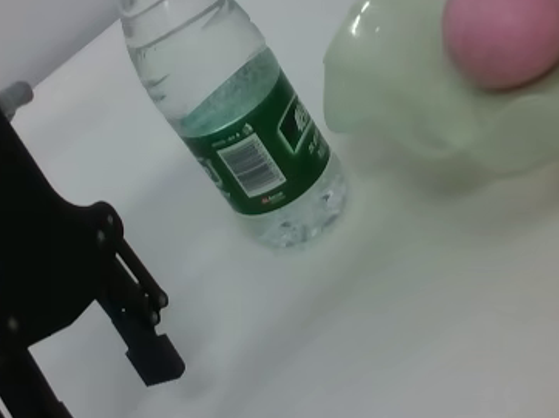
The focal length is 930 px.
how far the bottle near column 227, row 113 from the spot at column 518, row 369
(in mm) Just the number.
170
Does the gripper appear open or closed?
It looks open.
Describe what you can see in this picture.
A clear plastic bottle with a green label stands on a white surface near a pale green dish with a wavy edge holding a round pink object, with part of a black gripper at the left.
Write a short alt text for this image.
A green-labelled plastic bottle and a pale green dish with a pink object on a white surface, beside a black gripper.
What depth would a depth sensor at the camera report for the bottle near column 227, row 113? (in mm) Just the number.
425
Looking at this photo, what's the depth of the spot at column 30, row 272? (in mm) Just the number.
313
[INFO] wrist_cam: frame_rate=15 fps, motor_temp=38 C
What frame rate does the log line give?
15 fps
